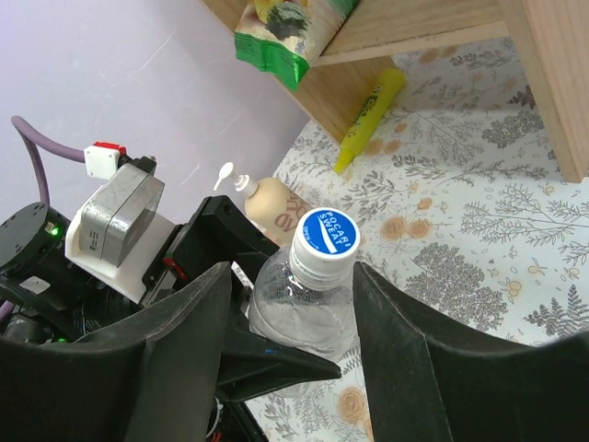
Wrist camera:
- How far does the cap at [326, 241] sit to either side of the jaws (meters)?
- 0.015 meters to the right
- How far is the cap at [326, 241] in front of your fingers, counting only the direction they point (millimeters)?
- About 16 millimeters
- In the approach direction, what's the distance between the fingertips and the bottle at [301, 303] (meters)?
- About 0.010 meters
